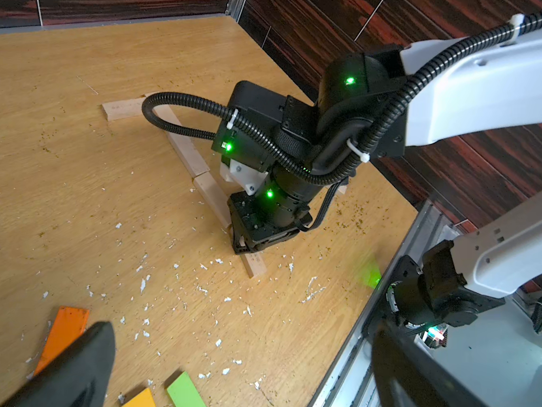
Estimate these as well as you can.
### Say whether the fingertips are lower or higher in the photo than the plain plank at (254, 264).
lower

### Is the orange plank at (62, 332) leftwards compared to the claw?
yes

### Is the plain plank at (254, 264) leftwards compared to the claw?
no

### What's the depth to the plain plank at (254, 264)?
roughly 39.4cm

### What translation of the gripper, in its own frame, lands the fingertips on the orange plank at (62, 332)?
left: 17.6cm, then down: 16.4cm, then forward: 11.8cm

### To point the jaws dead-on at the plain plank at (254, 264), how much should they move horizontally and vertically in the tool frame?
right: 2.6cm, then down: 19.1cm

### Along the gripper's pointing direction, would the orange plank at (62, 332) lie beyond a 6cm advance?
yes

